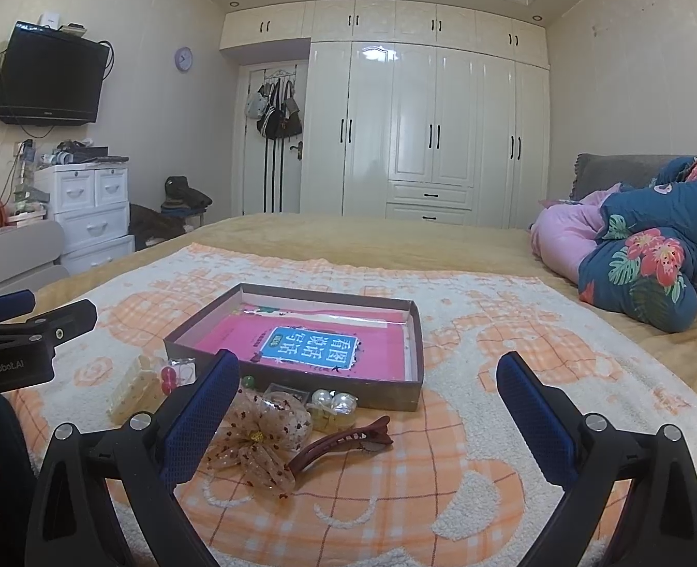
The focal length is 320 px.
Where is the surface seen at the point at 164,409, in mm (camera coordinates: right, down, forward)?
(-51, 35, 72)

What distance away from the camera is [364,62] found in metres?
2.407

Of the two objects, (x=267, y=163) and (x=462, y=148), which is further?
(x=267, y=163)

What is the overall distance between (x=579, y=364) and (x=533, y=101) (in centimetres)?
303.3

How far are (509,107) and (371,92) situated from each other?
4.292 feet

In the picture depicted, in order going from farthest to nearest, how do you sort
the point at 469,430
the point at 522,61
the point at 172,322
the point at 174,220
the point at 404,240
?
the point at 522,61 → the point at 174,220 → the point at 404,240 → the point at 172,322 → the point at 469,430

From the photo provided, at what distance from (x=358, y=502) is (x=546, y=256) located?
0.964 metres

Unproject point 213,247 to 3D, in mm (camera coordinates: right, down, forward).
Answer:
(-425, -109, 932)

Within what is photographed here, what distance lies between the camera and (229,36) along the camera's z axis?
2.375 m

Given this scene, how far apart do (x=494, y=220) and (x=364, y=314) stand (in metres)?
2.637

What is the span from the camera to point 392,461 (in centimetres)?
23.7

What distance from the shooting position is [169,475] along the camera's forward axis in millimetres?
59

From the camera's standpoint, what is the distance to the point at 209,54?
2285 mm

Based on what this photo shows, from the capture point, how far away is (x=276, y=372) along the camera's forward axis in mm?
311

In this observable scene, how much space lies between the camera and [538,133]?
7.824 feet

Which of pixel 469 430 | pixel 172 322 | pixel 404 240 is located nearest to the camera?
pixel 469 430

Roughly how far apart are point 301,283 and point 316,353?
279mm

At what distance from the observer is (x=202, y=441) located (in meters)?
0.078

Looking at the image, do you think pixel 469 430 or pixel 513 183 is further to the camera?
pixel 513 183

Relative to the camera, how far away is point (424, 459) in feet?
0.778

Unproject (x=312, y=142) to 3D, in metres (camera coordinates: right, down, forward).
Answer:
(-0.346, -1.283, 2.705)

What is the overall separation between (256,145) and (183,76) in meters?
1.282
